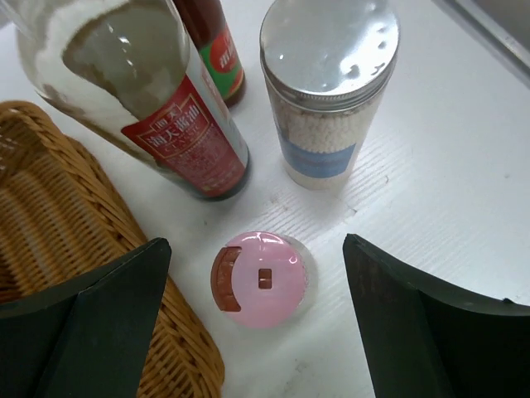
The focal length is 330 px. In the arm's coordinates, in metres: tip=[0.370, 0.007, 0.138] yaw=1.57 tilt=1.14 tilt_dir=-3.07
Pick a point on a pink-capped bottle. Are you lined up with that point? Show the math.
Pink-capped bottle: at (261, 278)
Where the gripper would land if it went straight down: (259, 247)
Error right in the image ≈ 0.000 m
Error up in the image ≈ -0.015 m
Image right, in the arm's axes = (cos(yaw), sin(yaw)) = (cos(1.57), sin(1.57)) = (0.001, 1.000)
Image up, in the arm's axes = (-sin(yaw), cos(yaw)) = (-1.000, 0.001)
Move = error right · image right + error up · image up = 0.000 · (0.001, 1.000) + (-0.015) · (-1.000, 0.001) = (0.015, 0.000) m
Goal = tip + move = (0.370, 0.007) + (0.015, 0.000) = (0.385, 0.007) m
Length of the move = √(0.015² + 0.000²) = 0.015 m
Lined up (within 0.02 m)? 0.015 < 0.02, so yes
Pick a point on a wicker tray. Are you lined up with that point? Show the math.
Wicker tray: at (74, 215)
Where the gripper would land if it went straight down: (259, 247)
Error right in the image ≈ -0.184 m
Error up in the image ≈ 0.045 m
Image right, in the arm's axes = (cos(yaw), sin(yaw)) = (cos(1.57), sin(1.57)) = (0.001, 1.000)
Image up, in the arm's axes = (-sin(yaw), cos(yaw)) = (-1.000, 0.001)
Move = error right · image right + error up · image up = -0.184 · (0.001, 1.000) + 0.045 · (-1.000, 0.001) = (-0.045, -0.184) m
Goal = tip + move = (0.370, 0.007) + (-0.045, -0.184) = (0.325, -0.177) m
Length of the move = √((-0.045)² + (-0.184)²) = 0.189 m
Lined up (within 0.02 m)? 0.189 ≥ 0.02, so no
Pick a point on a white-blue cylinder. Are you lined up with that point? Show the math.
White-blue cylinder: at (326, 91)
Where the gripper would land if it went straight down: (259, 247)
Error right in the image ≈ 0.035 m
Error up in the image ≈ 0.055 m
Image right, in the arm's axes = (cos(yaw), sin(yaw)) = (cos(1.57), sin(1.57)) = (0.001, 1.000)
Image up, in the arm's axes = (-sin(yaw), cos(yaw)) = (-1.000, 0.001)
Move = error right · image right + error up · image up = 0.035 · (0.001, 1.000) + 0.055 · (-1.000, 0.001) = (-0.055, 0.035) m
Goal = tip + move = (0.370, 0.007) + (-0.055, 0.035) = (0.315, 0.042) m
Length of the move = √((-0.055)² + 0.035²) = 0.065 m
Lined up (within 0.02 m)? 0.065 ≥ 0.02, so no
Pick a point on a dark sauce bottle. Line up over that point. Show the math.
Dark sauce bottle: at (214, 50)
Where the gripper would land if it went straight down: (259, 247)
Error right in the image ≈ -0.036 m
Error up in the image ≈ 0.141 m
Image right, in the arm's axes = (cos(yaw), sin(yaw)) = (cos(1.57), sin(1.57)) = (0.001, 1.000)
Image up, in the arm's axes = (-sin(yaw), cos(yaw)) = (-1.000, 0.001)
Move = error right · image right + error up · image up = -0.036 · (0.001, 1.000) + 0.141 · (-1.000, 0.001) = (-0.141, -0.036) m
Goal = tip + move = (0.370, 0.007) + (-0.141, -0.036) = (0.229, -0.029) m
Length of the move = √((-0.141)² + (-0.036)²) = 0.146 m
Lined up before moving (within 0.02 m)? 0.146 ≥ 0.02, so no
